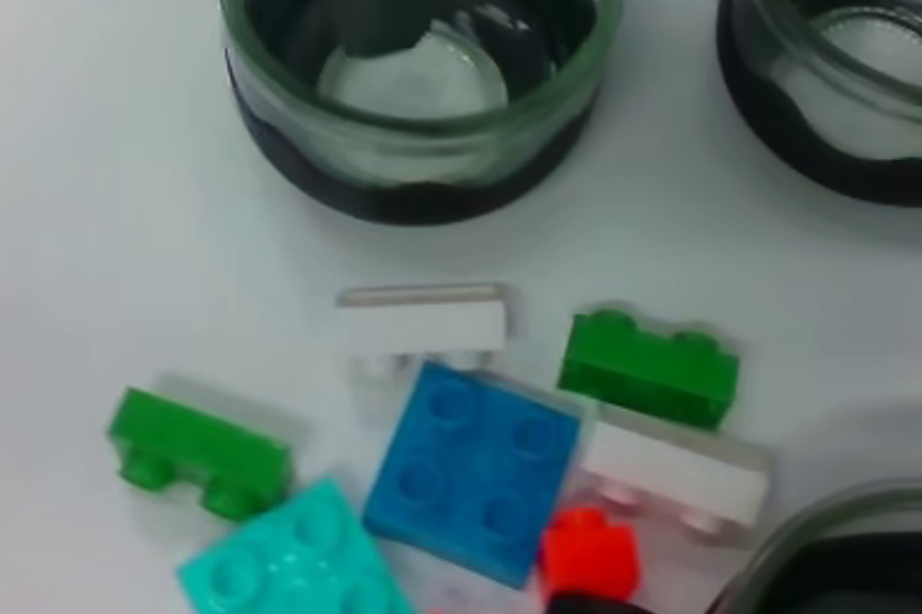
Determine whether the blue block at <470, 477> is wider than 5.1 cm. Return JSON.
Answer:
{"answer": false}
